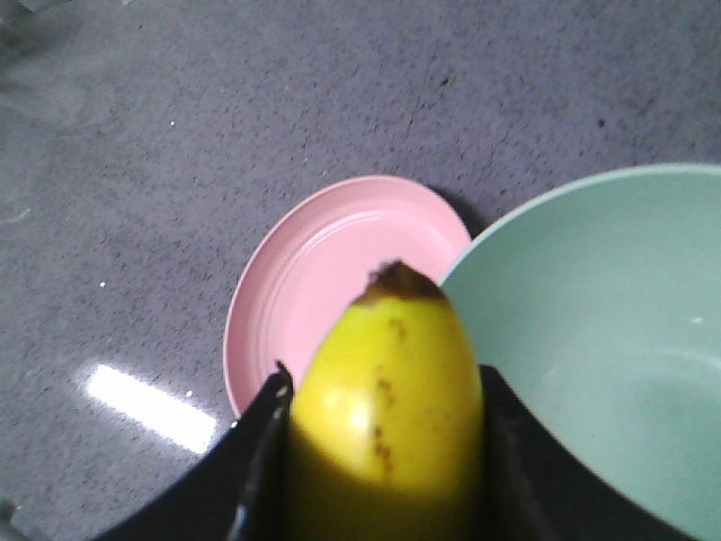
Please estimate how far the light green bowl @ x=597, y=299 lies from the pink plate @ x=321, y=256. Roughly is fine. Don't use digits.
Twenty-one centimetres

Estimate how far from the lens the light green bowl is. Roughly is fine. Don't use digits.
Twenty-eight centimetres

